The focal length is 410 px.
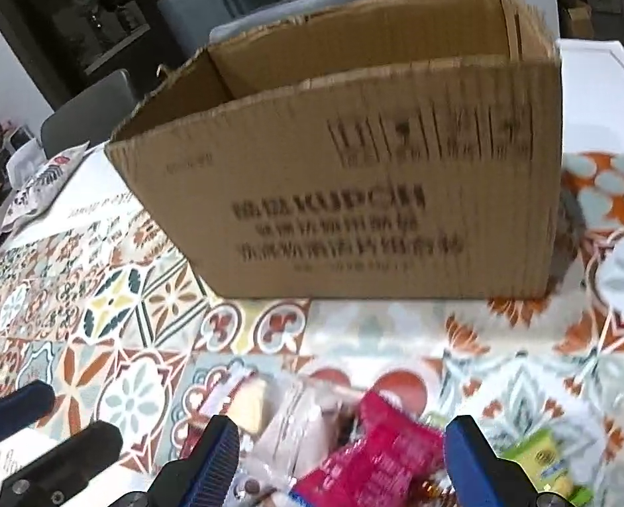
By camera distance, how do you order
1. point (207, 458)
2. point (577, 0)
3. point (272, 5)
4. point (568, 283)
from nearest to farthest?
point (207, 458) → point (568, 283) → point (272, 5) → point (577, 0)

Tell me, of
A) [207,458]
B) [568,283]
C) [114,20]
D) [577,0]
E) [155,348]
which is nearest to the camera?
[207,458]

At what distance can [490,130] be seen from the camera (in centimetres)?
14.0

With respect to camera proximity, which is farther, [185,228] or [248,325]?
[248,325]

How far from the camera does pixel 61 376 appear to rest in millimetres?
333

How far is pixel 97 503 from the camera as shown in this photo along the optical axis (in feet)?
0.744

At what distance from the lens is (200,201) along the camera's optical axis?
219mm

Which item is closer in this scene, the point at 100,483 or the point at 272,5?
the point at 100,483

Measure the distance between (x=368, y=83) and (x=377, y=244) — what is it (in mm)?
92

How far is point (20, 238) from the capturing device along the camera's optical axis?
0.670 meters

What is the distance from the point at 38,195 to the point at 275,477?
0.730 metres

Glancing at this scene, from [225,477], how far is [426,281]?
16.4cm

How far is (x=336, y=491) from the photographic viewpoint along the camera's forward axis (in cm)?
16.2

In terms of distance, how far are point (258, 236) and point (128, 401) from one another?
172 millimetres

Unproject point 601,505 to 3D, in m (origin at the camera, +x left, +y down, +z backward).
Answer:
(-0.137, 0.114, -0.129)

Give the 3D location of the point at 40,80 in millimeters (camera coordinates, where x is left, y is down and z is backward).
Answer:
(1315, -888, -1539)

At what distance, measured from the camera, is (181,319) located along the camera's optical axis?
31.6 cm

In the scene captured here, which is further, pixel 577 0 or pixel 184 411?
pixel 577 0

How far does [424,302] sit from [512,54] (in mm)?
178

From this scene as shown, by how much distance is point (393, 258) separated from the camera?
0.217 meters

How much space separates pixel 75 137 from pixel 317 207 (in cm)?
94.1

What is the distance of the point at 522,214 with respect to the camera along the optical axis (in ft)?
0.547

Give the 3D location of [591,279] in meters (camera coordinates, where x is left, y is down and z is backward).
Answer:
(-0.172, 0.010, -0.210)
